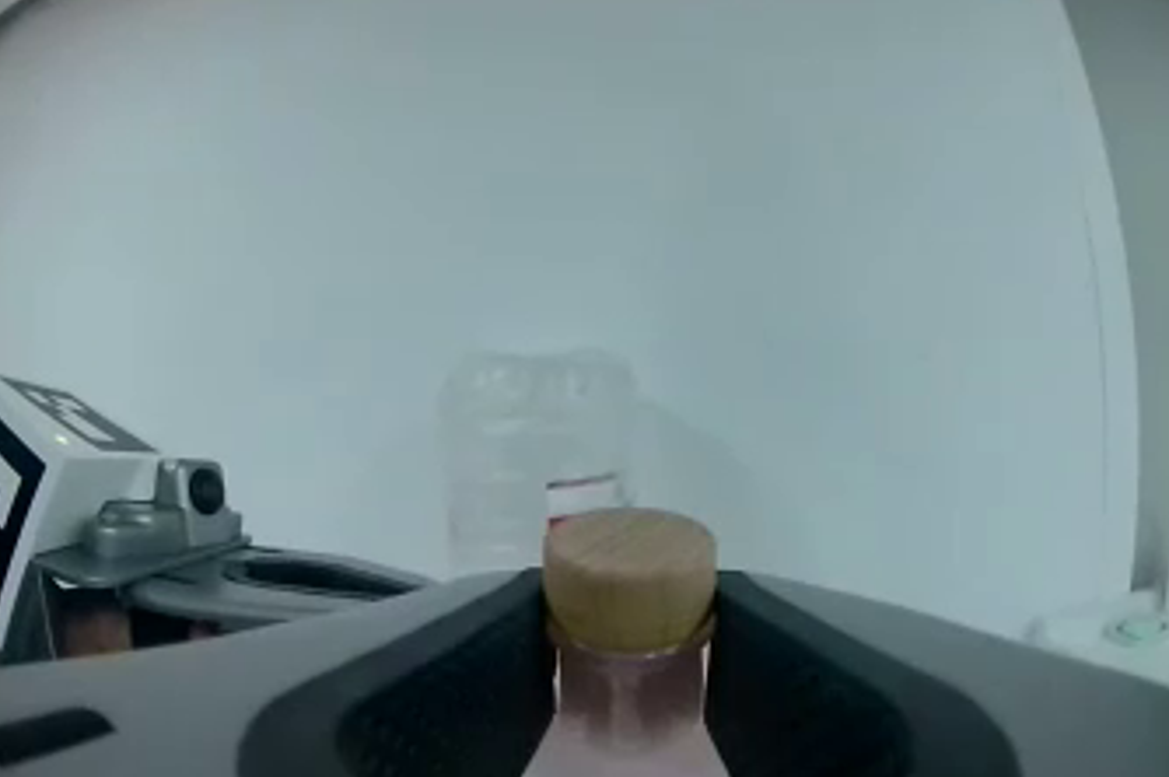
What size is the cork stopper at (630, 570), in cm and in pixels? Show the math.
True size ≈ 2.8 cm
Edge pixels: (630, 509), (630, 656)
Apparent size = 656 - 509 = 147 px
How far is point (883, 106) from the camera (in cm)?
92.4
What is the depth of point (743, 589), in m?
0.09
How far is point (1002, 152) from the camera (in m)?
0.90
